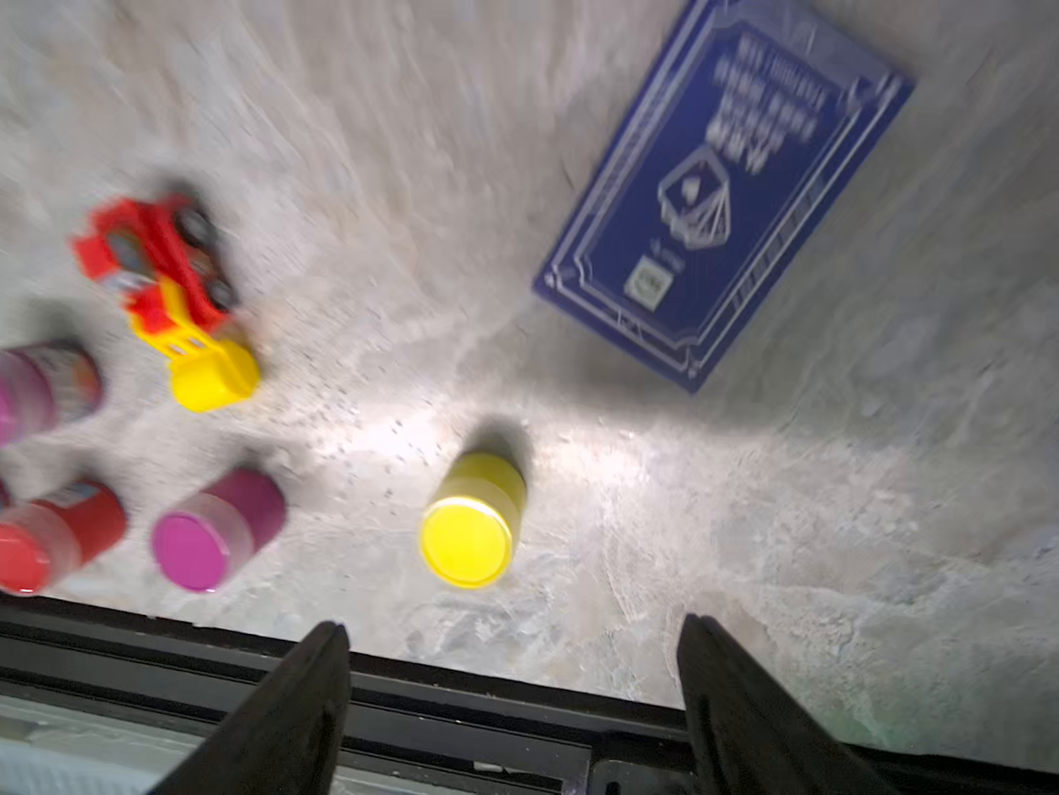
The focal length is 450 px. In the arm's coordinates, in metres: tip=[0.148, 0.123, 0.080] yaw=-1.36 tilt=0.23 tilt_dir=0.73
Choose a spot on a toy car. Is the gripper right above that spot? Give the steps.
Toy car: pixel (148, 250)
Going straight down, the gripper lands at: (526, 493)
Error right in the picture ≈ -0.125 m
Error up in the picture ≈ 0.077 m
Picture right, in the arm's axes = (cos(yaw), sin(yaw)) = (cos(-1.36), sin(-1.36)) = (0.209, -0.978)
Picture up, in the arm's axes = (-sin(yaw), cos(yaw)) = (0.978, 0.209)
Move = error right × picture right + error up × picture up = -0.125 × (0.209, -0.978) + 0.077 × (0.978, 0.209) = (0.049, 0.138) m
Goal = tip + move = (0.148, 0.123) + (0.049, 0.138) = (0.197, 0.261) m
Length of the move = √(0.049² + 0.138²) = 0.146 m
Lined up (within 0.02 m)? 0.146 ≥ 0.02, so no
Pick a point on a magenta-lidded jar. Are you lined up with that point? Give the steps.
Magenta-lidded jar: pixel (7, 395)
Going straight down, the gripper lands at: (526, 493)
Error right in the picture ≈ -0.182 m
Error up in the picture ≈ 0.031 m
Picture right, in the arm's axes = (cos(yaw), sin(yaw)) = (cos(-1.36), sin(-1.36)) = (0.209, -0.978)
Picture up, in the arm's axes = (-sin(yaw), cos(yaw)) = (0.978, 0.209)
Move = error right × picture right + error up × picture up = -0.182 × (0.209, -0.978) + 0.031 × (0.978, 0.209) = (-0.008, 0.184) m
Goal = tip + move = (0.148, 0.123) + (-0.008, 0.184) = (0.140, 0.307) m
Length of the move = √((-0.008)² + 0.184²) = 0.184 m
Lined up (within 0.02 m)? 0.184 ≥ 0.02, so no
